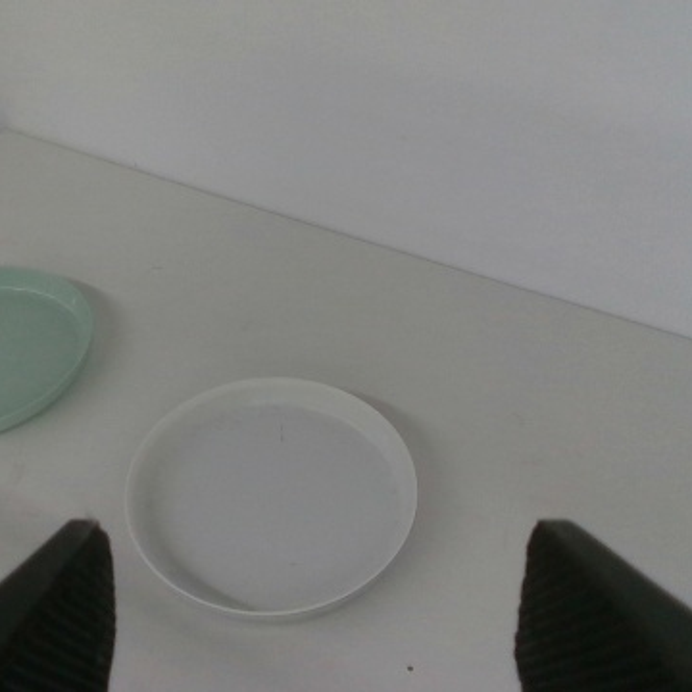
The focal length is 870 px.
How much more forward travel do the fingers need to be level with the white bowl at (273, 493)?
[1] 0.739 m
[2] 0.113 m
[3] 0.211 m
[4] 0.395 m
[4]
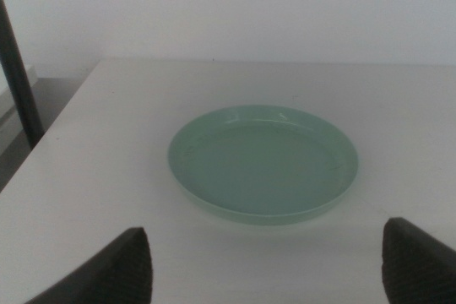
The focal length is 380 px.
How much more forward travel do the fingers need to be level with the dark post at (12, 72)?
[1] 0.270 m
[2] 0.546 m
[1]
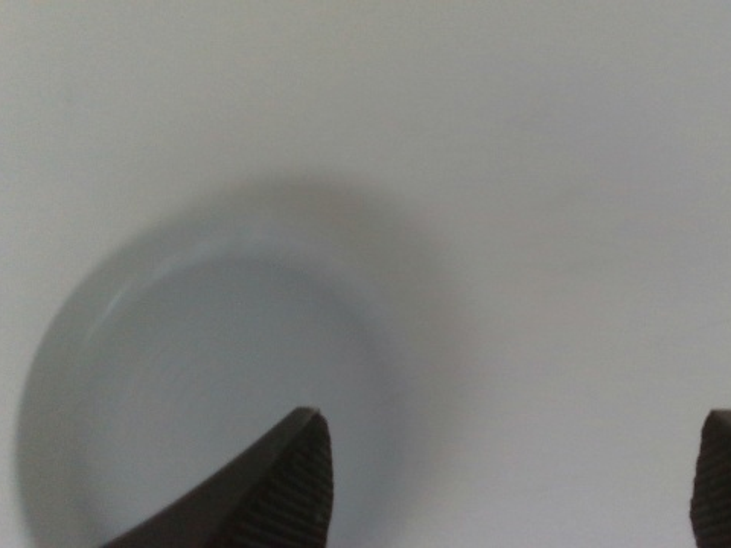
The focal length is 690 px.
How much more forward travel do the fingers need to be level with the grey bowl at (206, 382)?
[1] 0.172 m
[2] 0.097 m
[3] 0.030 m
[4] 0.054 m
[1]
